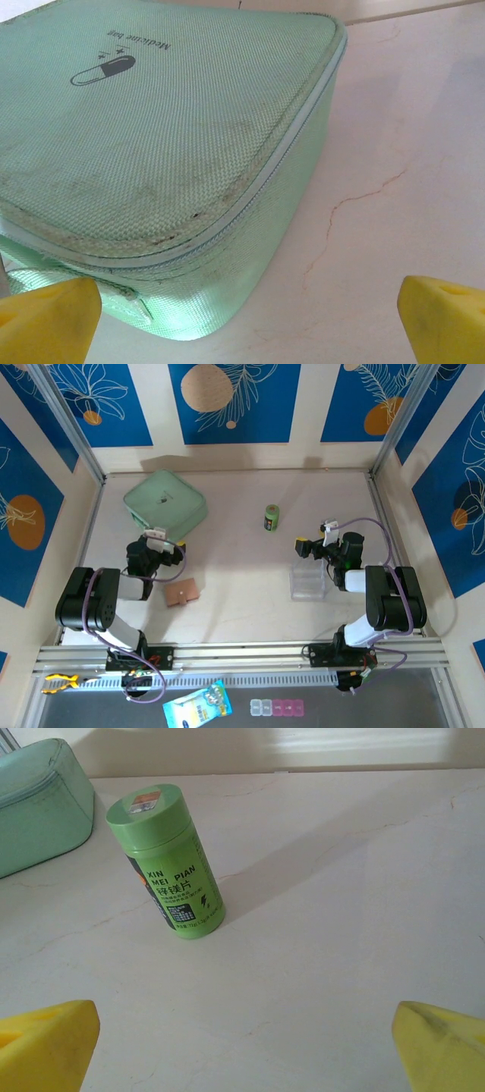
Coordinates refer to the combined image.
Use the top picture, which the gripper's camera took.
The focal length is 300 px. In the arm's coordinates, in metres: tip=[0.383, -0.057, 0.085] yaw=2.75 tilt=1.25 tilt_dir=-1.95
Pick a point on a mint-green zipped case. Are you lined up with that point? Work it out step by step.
Mint-green zipped case: pixel (151, 136)
Going straight down, the gripper lands at: (253, 359)
Offset right in the picture ≈ -0.036 m
Offset up in the picture ≈ 0.054 m
Picture right, in the arm's axes = (cos(yaw), sin(yaw)) = (cos(2.75), sin(2.75)) = (-0.924, 0.382)
Picture up, in the arm's axes = (-sin(yaw), cos(yaw)) = (-0.382, -0.924)
Move = offset right × picture right + offset up × picture up = -0.036 × (-0.924, 0.382) + 0.054 × (-0.382, -0.924) = (0.013, -0.064) m
Target = tip + move = (0.383, -0.057) + (0.013, -0.064) = (0.396, -0.121) m
Length of the move = √(0.013² + (-0.064)²) = 0.065 m
Lined up (within 0.02 m)? 0.065 ≥ 0.02, so no
